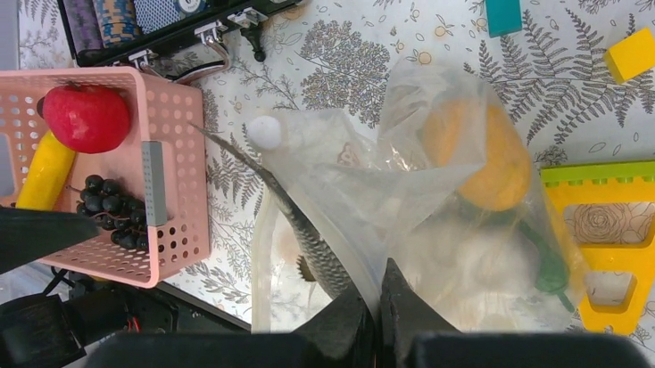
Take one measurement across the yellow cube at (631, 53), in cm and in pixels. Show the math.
Real span ≈ 2.5 cm
Opposite edges: (623, 40), (642, 72)
Span in pixels = sqrt((642 - 623)^2 + (72 - 40)^2) = 37 px
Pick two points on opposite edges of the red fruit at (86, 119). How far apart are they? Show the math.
Real span ≈ 7.2 cm
Opposite edges: (86, 85), (86, 152)
Span in pixels = 152 - 85 = 67 px
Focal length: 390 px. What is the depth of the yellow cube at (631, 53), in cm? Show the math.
Distance from the camera = focal length * real span / span in pixels = 390 * 2.5 / 37 = 26.4 cm
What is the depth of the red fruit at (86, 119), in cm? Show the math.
Distance from the camera = focal length * real span / span in pixels = 390 * 7.2 / 67 = 41.9 cm
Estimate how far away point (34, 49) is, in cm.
50.2
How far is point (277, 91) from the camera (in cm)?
38.5
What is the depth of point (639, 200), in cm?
27.7
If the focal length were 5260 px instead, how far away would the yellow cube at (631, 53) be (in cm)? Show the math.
Distance from the camera = focal length * real span / span in pixels = 5260 * 2.5 / 37 = 355.4 cm
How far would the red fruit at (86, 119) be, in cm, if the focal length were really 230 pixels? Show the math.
Distance from the camera = focal length * real span / span in pixels = 230 * 7.2 / 67 = 24.7 cm
